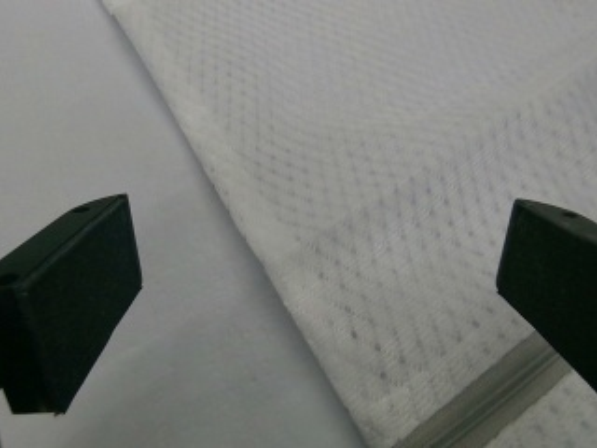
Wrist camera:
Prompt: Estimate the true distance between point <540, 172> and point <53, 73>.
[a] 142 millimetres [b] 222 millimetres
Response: b

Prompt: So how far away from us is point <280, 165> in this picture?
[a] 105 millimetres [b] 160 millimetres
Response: b

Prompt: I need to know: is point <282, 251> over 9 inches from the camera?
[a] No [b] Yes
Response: a

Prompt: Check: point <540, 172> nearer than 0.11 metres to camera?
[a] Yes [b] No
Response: b

